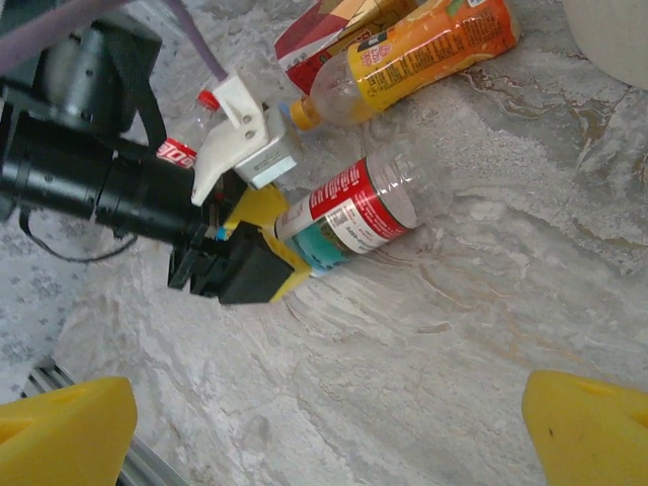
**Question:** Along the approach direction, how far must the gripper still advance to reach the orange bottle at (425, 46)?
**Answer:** Approx. 0.269 m.

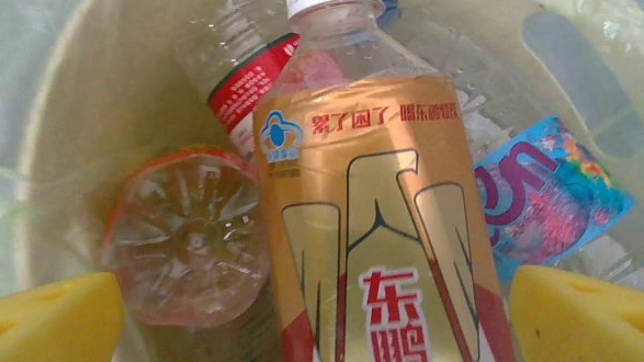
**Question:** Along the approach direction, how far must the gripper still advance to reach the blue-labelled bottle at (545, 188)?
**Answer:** Approx. 0.074 m.

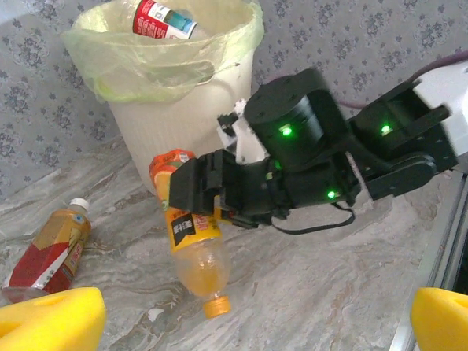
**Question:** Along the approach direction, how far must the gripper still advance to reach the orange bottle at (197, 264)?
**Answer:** Approx. 0.201 m.

